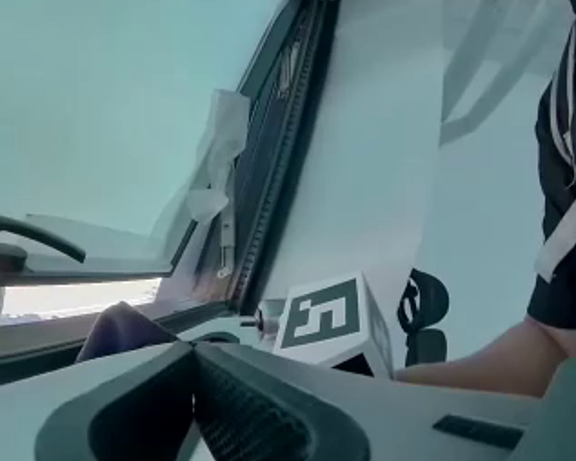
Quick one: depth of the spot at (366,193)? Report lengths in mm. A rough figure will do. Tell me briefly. Roughly 576 millimeters from the viewpoint.
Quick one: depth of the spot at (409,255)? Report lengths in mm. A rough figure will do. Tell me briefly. Roughly 554 millimeters from the viewpoint.
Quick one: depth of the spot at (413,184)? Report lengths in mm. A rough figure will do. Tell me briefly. Roughly 562 millimeters from the viewpoint.
